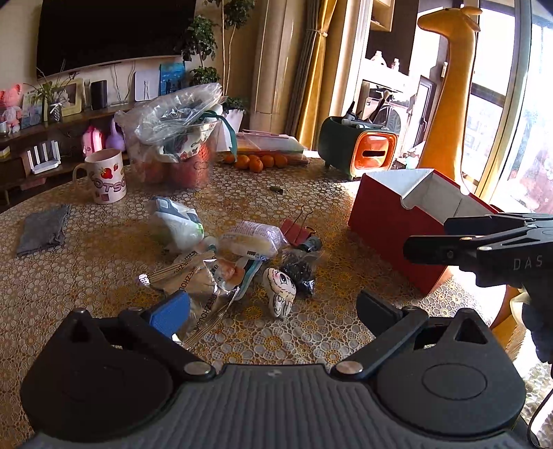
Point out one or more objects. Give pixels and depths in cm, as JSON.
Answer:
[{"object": "white tissue pack", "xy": [176, 224], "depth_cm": 32.4}, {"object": "black packet", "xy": [299, 272], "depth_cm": 32.0}, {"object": "strawberry mug", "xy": [105, 175], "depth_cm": 41.4}, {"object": "white cartoon toy", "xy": [278, 292], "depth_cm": 28.5}, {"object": "green-orange organizer", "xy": [359, 148], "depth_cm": 60.9}, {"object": "purple-printed packet", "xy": [252, 238], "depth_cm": 32.8}]

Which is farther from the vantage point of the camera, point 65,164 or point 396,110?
point 396,110

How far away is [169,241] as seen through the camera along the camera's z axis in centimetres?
34.2

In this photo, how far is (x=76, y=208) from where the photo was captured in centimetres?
42.3

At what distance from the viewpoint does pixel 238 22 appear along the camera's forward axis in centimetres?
138.7

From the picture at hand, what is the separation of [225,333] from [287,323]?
0.239 feet

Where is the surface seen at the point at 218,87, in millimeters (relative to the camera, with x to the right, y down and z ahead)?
(-121, -317, 503)

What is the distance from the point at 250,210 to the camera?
48.5 cm

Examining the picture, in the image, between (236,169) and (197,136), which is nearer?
(197,136)

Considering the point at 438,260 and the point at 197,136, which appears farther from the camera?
the point at 197,136

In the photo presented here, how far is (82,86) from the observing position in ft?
4.176

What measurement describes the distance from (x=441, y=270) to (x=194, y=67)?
1.975 metres

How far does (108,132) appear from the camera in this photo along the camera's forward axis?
4.658 ft

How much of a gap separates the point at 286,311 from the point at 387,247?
218 mm

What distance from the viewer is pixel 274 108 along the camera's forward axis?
5.745ft

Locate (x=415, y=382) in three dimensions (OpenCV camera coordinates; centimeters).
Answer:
(3.5, 3.8, 4.9)

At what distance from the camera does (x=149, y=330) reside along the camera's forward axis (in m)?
0.077

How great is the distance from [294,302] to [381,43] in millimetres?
2672
